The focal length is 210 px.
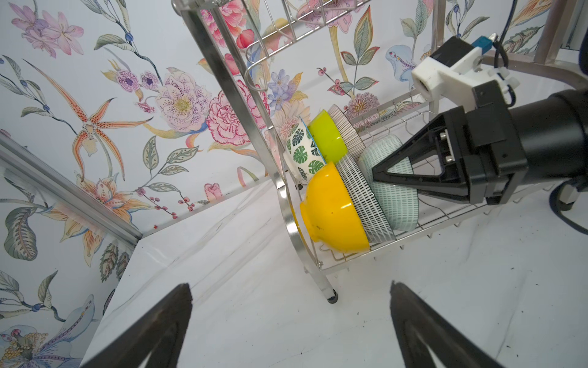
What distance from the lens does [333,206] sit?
0.714 ft

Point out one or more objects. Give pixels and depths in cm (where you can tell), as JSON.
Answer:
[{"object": "orange-yellow round bowl", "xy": [330, 207], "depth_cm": 21.9}, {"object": "black-dashed white bowl", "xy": [359, 191], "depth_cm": 21.2}, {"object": "two-tier silver wire dish rack", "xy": [231, 95]}, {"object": "pale celadon ceramic bowl", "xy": [397, 204], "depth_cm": 21.0}, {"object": "white marble-pattern tabletop", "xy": [254, 321], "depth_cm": 30.7}]

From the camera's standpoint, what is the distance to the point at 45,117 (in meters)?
0.422

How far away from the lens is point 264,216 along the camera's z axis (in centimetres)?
45.0

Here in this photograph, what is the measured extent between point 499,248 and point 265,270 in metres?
0.325

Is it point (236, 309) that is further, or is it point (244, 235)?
point (244, 235)

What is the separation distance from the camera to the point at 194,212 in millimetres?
618

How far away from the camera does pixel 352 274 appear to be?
298 mm

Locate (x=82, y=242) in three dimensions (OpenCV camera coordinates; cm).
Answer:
(-51.3, 14.5, 50.7)

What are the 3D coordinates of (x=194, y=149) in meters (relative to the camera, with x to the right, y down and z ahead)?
(-0.243, -0.068, 0.517)

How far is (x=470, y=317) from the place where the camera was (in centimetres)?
22.2

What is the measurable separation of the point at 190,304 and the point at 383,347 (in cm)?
23.8

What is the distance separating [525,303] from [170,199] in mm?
693

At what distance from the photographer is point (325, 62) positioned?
0.461 metres

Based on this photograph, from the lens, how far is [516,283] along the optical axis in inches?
8.93

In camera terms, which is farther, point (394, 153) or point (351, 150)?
point (351, 150)

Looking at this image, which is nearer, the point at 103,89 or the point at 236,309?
the point at 236,309

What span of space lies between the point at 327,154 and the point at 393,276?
181mm
